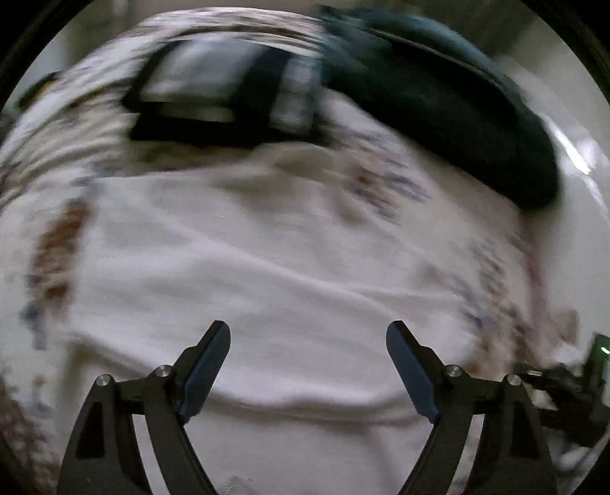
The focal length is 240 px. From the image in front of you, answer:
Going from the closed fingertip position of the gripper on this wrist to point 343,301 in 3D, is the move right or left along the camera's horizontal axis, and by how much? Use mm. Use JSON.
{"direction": "right", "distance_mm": 38}

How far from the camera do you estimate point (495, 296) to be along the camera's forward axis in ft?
1.045

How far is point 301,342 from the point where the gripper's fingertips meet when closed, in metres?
0.089

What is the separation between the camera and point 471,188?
41.4 cm

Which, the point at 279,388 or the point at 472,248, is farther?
the point at 472,248

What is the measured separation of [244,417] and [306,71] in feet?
1.455

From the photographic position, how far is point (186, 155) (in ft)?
0.809

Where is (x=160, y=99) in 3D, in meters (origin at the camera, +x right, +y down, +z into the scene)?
(-0.187, -0.203, 0.205)

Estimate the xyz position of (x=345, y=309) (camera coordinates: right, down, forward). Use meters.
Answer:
(0.039, 0.053, 0.231)

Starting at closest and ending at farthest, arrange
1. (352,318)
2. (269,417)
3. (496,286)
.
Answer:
1. (269,417)
2. (352,318)
3. (496,286)

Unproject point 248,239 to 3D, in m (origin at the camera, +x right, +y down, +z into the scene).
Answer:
(-0.058, -0.018, 0.230)

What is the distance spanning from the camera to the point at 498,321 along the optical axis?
30.1 centimetres

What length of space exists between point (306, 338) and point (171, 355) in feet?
0.411

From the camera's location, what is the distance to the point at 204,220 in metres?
0.223

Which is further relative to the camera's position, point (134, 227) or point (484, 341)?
point (484, 341)

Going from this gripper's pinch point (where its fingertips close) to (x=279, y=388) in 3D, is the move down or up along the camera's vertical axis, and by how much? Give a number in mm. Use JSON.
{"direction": "down", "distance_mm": 82}

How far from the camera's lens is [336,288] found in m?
0.238

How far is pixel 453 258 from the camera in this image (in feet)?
1.012

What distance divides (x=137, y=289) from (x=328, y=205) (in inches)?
8.88

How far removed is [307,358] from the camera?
0.667 feet

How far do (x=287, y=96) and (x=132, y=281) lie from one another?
28.8 cm

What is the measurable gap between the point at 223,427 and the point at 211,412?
1.8 centimetres

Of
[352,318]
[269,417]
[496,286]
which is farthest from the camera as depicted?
[496,286]

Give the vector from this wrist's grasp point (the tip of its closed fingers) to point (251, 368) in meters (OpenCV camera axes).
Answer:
(-0.048, 0.062, 0.055)

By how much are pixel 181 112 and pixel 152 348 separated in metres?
0.275

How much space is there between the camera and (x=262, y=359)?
19.1 cm

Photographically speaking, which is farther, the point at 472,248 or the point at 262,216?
the point at 472,248
